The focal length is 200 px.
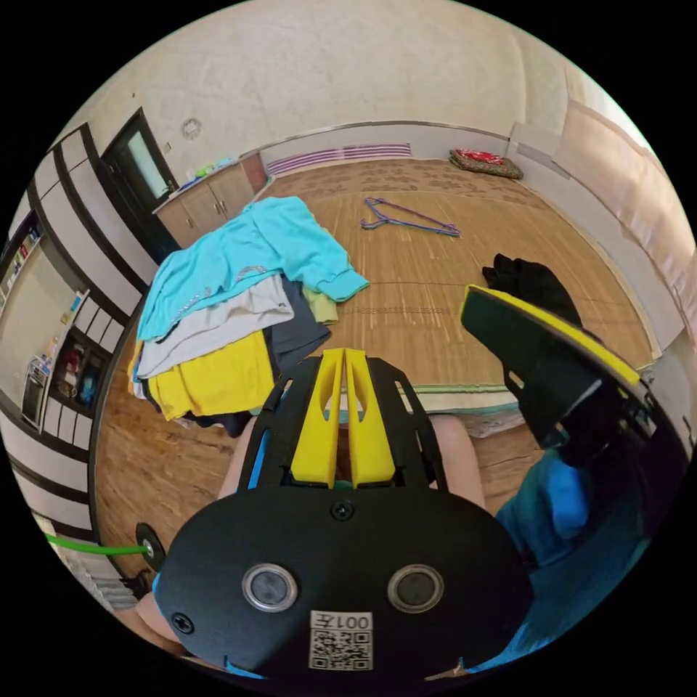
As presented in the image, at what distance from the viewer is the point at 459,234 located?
61.0cm

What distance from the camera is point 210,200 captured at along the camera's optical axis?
1.286 m

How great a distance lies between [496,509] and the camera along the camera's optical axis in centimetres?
61.8

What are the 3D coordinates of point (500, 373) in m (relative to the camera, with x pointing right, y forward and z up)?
(0.316, 0.360, -0.041)

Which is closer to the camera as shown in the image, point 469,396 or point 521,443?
point 469,396

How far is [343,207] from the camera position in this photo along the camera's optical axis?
0.821 meters

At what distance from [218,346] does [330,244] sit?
1.389 feet

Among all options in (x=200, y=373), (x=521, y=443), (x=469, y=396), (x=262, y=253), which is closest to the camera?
(x=469, y=396)

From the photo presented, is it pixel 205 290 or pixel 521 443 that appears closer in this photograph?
pixel 205 290

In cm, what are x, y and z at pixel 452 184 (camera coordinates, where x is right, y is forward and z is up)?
(64.3, 92.1, 106.1)

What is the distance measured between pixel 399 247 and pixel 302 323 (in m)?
0.407

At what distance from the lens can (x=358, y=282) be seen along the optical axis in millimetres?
511

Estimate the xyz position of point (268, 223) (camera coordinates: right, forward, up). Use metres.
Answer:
(-0.244, 0.510, 0.391)

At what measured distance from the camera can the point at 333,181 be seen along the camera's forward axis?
3.650ft

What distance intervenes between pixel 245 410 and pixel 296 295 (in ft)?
1.021

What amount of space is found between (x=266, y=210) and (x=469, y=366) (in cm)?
69.6

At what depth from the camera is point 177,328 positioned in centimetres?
46.5

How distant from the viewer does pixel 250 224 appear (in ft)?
1.658

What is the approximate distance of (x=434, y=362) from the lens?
39.2 cm

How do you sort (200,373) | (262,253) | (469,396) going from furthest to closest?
(262,253)
(200,373)
(469,396)

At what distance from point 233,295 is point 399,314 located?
1.422ft

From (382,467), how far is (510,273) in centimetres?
60.5
